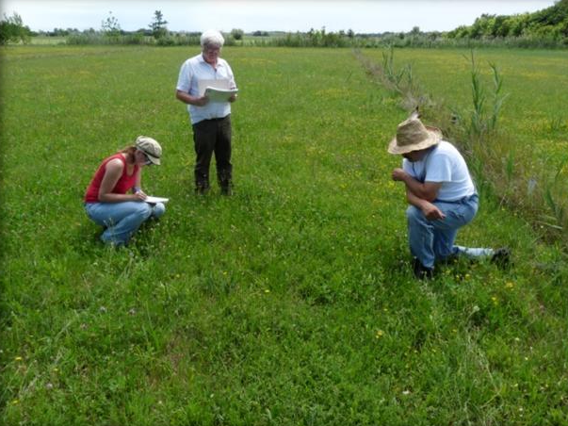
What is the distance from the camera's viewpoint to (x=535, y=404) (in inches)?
113

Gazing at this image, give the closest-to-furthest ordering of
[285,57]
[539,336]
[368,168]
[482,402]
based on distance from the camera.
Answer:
[482,402] < [539,336] < [368,168] < [285,57]

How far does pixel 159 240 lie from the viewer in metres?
4.91

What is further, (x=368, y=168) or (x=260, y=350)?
(x=368, y=168)

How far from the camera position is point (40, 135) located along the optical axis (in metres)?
9.81

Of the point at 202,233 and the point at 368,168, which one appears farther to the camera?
the point at 368,168

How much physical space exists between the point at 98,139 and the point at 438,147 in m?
7.76

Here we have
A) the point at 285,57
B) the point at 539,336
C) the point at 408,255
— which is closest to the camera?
the point at 539,336

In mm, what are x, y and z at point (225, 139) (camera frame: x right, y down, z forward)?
(-757, -950, 5909)

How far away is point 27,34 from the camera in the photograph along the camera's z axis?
5733 cm

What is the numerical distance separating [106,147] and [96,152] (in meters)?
0.41

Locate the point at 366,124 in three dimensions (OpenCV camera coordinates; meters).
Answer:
(2.04, -2.16, 11.03)

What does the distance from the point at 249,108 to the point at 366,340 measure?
1057cm

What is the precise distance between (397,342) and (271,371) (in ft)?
3.27

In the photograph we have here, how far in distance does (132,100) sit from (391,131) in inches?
341

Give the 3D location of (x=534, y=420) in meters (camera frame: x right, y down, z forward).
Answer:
(1.55, 1.29, 2.75)

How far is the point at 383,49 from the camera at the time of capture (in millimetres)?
40354

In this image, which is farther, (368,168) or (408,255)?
(368,168)

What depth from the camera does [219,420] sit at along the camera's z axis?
2.85 metres

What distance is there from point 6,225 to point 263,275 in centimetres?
316

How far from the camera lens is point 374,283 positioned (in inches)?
165

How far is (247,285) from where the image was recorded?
14.0 feet

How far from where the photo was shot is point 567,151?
29.1 ft
